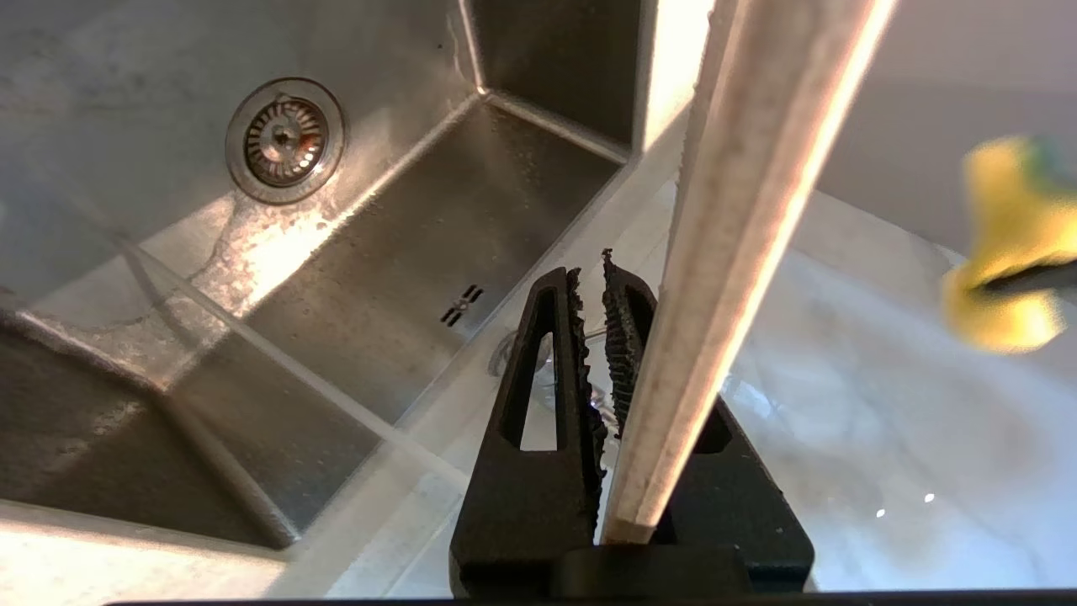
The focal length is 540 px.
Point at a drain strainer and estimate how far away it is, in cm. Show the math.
Location: (286, 129)
Endpoints: (284, 79), (284, 203)
Span in pixels = 203 − 79 = 124 px
Actual span ≈ 11.0 cm
Distance from the camera = focal length × actual span ÷ span in pixels = 540 × 11.0 ÷ 124 = 47.9 cm
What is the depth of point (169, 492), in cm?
35.5
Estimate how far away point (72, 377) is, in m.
0.401
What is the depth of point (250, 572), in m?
0.373
